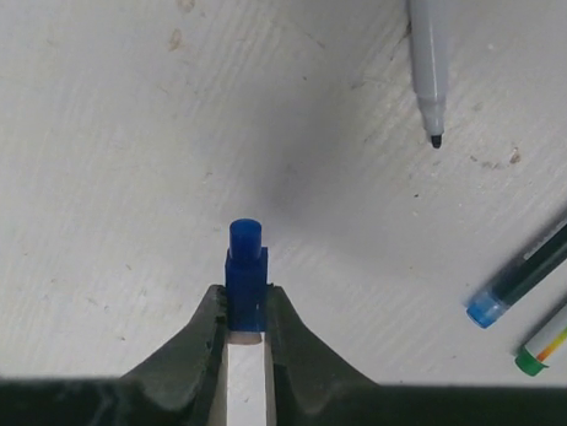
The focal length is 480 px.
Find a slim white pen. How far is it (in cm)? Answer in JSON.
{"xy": [432, 64], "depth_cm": 14.4}
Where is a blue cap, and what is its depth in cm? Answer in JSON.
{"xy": [485, 309], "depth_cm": 16.9}
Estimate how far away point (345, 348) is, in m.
0.19
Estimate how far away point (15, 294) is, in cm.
20.2
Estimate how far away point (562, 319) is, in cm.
16.6
